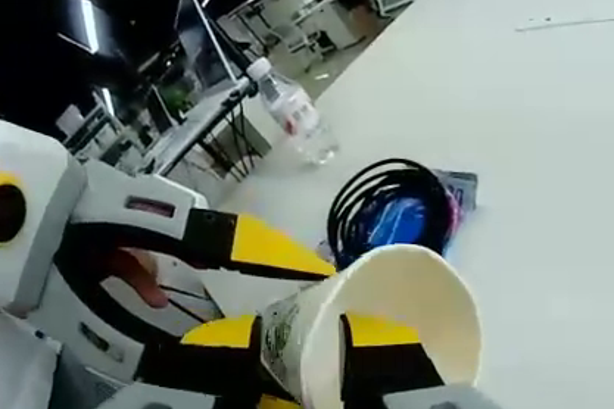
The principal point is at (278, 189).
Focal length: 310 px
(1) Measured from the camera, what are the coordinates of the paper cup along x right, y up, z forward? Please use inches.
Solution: (2.5, -2.4, 4.1)
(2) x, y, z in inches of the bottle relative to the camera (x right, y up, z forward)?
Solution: (-0.2, 3.8, 16.1)
